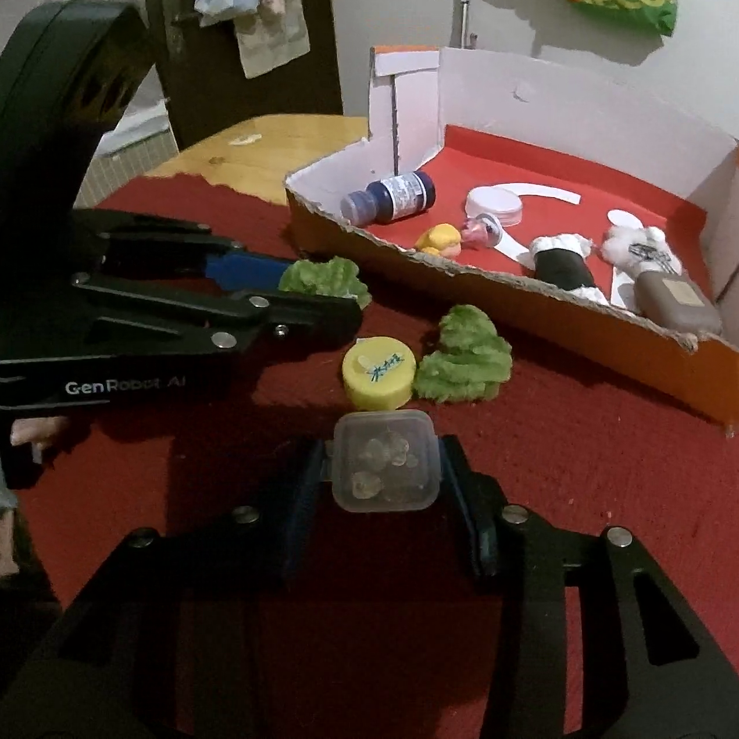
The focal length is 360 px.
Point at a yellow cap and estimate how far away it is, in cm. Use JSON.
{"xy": [378, 370], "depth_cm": 13.2}
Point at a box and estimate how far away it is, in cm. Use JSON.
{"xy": [468, 115], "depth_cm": 25.2}
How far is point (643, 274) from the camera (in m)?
0.146
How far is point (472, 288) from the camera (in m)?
0.132
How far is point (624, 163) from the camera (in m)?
0.204
